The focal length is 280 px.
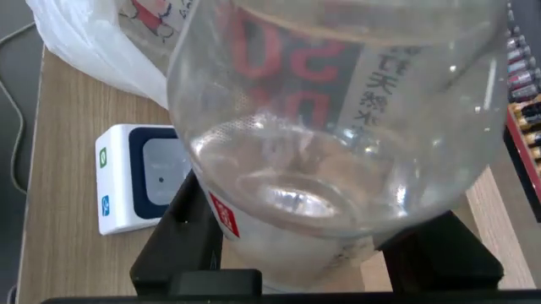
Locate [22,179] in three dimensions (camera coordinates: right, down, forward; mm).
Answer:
(-620, 76, 686)

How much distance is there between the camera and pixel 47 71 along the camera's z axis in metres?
0.299

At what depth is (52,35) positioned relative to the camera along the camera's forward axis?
0.291 meters

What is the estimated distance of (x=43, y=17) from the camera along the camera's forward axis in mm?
287

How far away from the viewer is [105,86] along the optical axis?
0.332 m

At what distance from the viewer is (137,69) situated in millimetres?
304

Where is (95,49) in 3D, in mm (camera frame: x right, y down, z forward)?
(-181, -105, 286)

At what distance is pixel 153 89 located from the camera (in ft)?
1.051

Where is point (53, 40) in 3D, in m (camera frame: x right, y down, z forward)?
(-0.232, -0.117, 0.295)

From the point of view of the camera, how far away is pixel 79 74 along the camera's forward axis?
319 millimetres

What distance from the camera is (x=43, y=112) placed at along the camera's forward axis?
0.916 feet

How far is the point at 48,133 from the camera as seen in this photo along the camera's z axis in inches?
10.66
